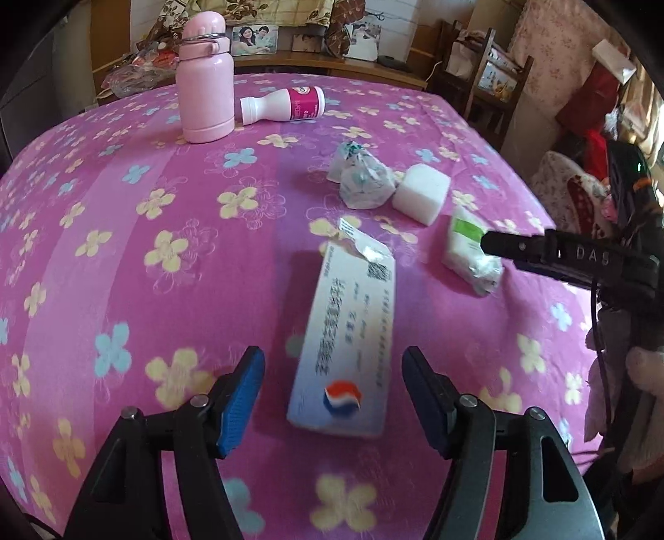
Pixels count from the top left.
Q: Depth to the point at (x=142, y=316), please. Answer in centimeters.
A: Close to 13.2 cm.
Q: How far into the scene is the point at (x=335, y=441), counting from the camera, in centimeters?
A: 11.6 cm.
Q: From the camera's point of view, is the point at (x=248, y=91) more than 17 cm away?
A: yes
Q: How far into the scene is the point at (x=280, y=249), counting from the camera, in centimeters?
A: About 17.6 cm from the camera.
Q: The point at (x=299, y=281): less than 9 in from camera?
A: yes
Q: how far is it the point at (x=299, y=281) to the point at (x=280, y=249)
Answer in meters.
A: About 0.029 m.
